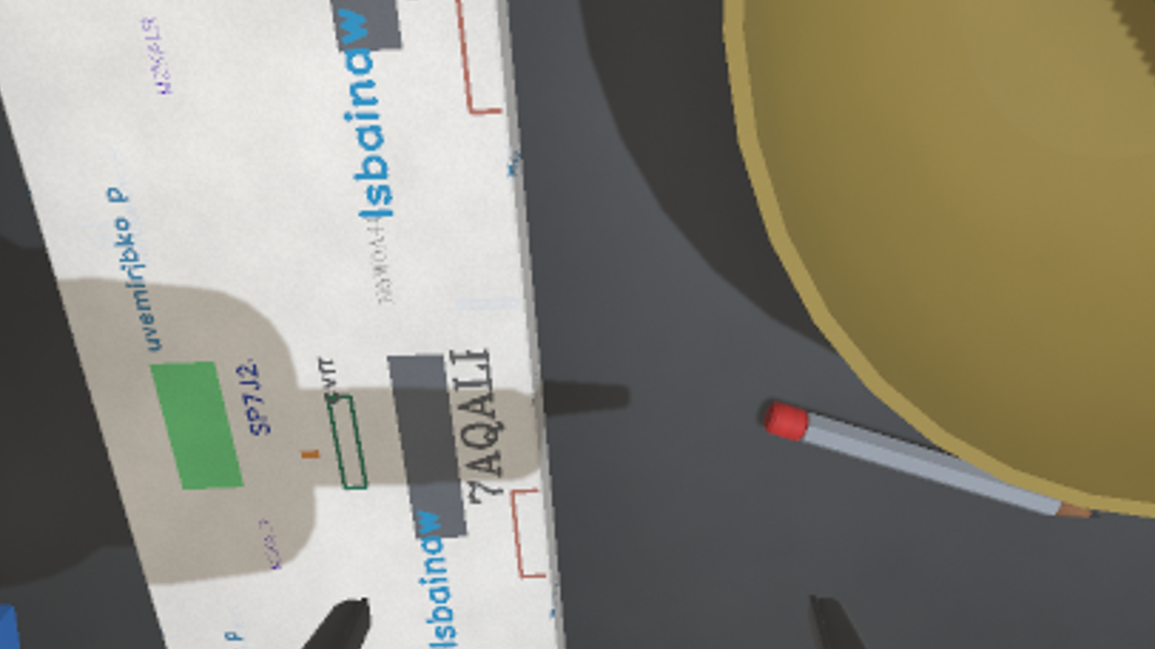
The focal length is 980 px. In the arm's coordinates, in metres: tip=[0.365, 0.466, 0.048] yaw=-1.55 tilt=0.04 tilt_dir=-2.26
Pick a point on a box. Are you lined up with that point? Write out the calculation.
Box: at (294, 274)
Going straight down, the gripper lands at: (599, 387)
Offset right in the picture ≈ -0.063 m
Offset up in the picture ≈ 0.037 m
Picture right, in the arm's axes = (cos(yaw), sin(yaw)) = (cos(-1.55), sin(-1.55)) = (0.021, -1.000)
Picture up, in the arm's axes = (-sin(yaw), cos(yaw)) = (1.000, 0.021)
Move = offset right · picture right + offset up · picture up = -0.063 · (0.021, -1.000) + 0.037 · (1.000, 0.021) = (0.036, 0.064) m
Goal = tip + move = (0.365, 0.466) + (0.036, 0.064) = (0.401, 0.530) m
Distance to move = √(0.036² + 0.064²) = 0.073 m
Lined up (within 0.02 m)? 0.073 ≥ 0.02, so no
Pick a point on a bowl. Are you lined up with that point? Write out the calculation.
Bowl: at (1068, 189)
Going straight down, the gripper lands at: (599, 387)
Offset right in the picture ≈ 0.109 m
Offset up in the picture ≈ 0.050 m
Picture right, in the arm's axes = (cos(yaw), sin(yaw)) = (cos(-1.55), sin(-1.55)) = (0.021, -1.000)
Picture up, in the arm's axes = (-sin(yaw), cos(yaw)) = (1.000, 0.021)
Move = offset right · picture right + offset up · picture up = 0.109 · (0.021, -1.000) + 0.050 · (1.000, 0.021) = (0.052, -0.108) m
Goal = tip + move = (0.365, 0.466) + (0.052, -0.108) = (0.417, 0.358) m
Distance to move = √(0.052² + (-0.108)²) = 0.120 m
Lined up (within 0.02 m)? 0.120 ≥ 0.02, so no
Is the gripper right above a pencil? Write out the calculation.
Pencil: at (908, 459)
Going straight down, the gripper lands at: (599, 387)
Offset right in the picture ≈ 0.079 m
Offset up in the picture ≈ -0.018 m
Picture right, in the arm's axes = (cos(yaw), sin(yaw)) = (cos(-1.55), sin(-1.55)) = (0.021, -1.000)
Picture up, in the arm's axes = (-sin(yaw), cos(yaw)) = (1.000, 0.021)
Move = offset right · picture right + offset up · picture up = 0.079 · (0.021, -1.000) + (-0.018) · (1.000, 0.021) = (-0.016, -0.079) m
Goal = tip + move = (0.365, 0.466) + (-0.016, -0.079) = (0.349, 0.387) m
Distance to move = √((-0.016)² + (-0.079)²) = 0.081 m
Lined up (within 0.02 m)? 0.081 ≥ 0.02, so no
